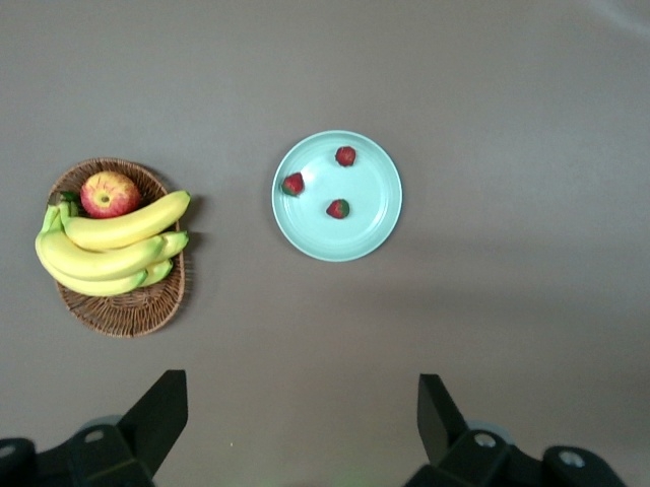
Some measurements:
The real width of the plate is roughly 0.200 m.
Seen from the camera, the red-yellow apple lies at a depth of 0.553 m.
The distance from the red-yellow apple at [111, 193] to the brown wicker basket at [121, 303] is 0.194 m.
